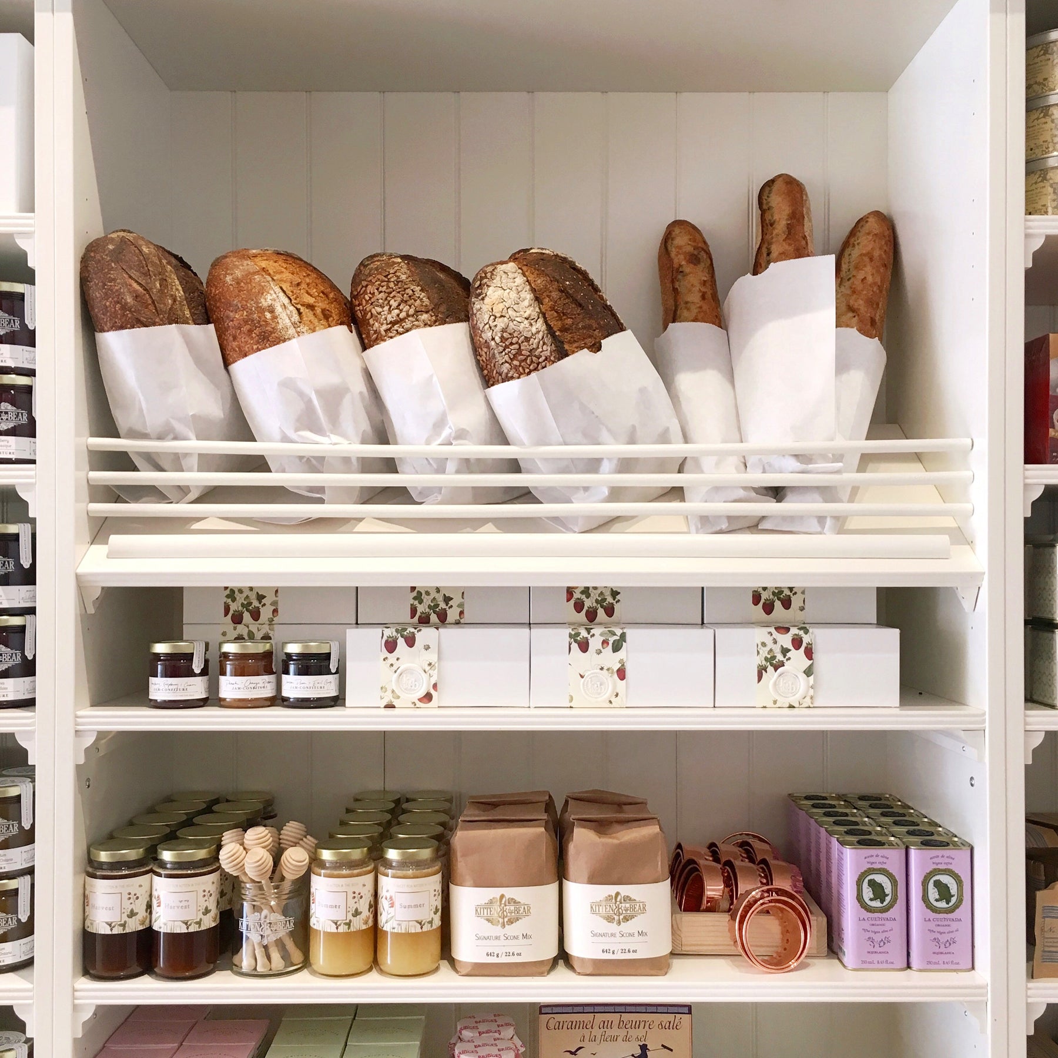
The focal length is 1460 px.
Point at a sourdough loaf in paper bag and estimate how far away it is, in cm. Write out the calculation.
Position in the image: (158, 359)
Opposite edges: (119, 232), (201, 494)
Apparent size = sqrt((201 - 119)^2 + (494 - 232)^2) = 275 px
Physical size ≈ 29.5 cm
Depth = focal length * physical size / apparent size = 1460 * 29.5 / 275 = 156.6 cm
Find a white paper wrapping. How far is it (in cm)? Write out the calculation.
Position in the image: (785, 360)
Opposite edges: (783, 263), (787, 472)
Apparent size = sqrt((787 - 783)^2 + (472 - 263)^2) = 209 px
Physical size ≈ 23.3 cm
Depth = focal length * physical size / apparent size = 1460 * 23.3 / 209 = 162.8 cm
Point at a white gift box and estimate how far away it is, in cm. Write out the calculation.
Position in the image: (834, 666)
Opposite edges: (717, 663), (899, 666)
Apparent size = sqrt((899 - 717)^2 + (666 - 663)^2) = 182 px
Physical size ≈ 19.8 cm
Depth = focal length * physical size / apparent size = 1460 * 19.8 / 182 = 158.8 cm
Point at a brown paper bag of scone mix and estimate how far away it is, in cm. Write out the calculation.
Position in the image: (504, 892)
Opposite edges: (502, 974), (506, 805)
Apparent size = sqrt((506 - 502)^2 + (974 - 805)^2) = 169 px
Physical size ≈ 17.9 cm
Depth = focal length * physical size / apparent size = 1460 * 17.9 / 169 = 154.6 cm
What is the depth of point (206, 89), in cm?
184.3
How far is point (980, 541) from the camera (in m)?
1.56
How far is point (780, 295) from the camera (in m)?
1.64
